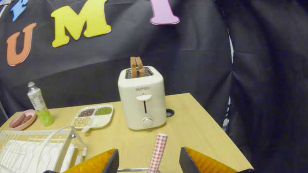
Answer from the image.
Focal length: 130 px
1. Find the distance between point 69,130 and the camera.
23.8 centimetres.
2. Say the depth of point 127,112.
33.3 centimetres.
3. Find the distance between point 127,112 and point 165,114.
10.4 centimetres.
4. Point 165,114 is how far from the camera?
35.5 centimetres.
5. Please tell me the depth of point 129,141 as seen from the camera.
31.5 centimetres.
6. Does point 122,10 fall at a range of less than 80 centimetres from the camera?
Yes.
